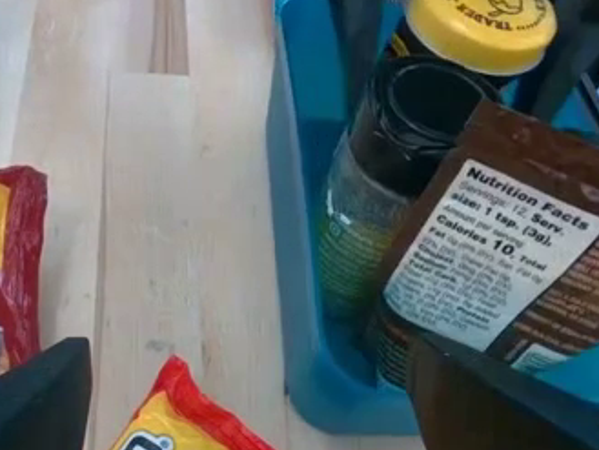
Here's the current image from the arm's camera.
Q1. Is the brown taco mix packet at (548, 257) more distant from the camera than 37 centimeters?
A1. No

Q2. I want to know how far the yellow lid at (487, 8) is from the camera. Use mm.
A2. 212 millimeters

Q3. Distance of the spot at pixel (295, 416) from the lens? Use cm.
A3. 23 centimeters

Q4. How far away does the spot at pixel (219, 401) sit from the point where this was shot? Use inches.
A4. 9 inches

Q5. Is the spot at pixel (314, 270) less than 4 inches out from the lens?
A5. No

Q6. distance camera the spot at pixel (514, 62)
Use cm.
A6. 21 centimeters

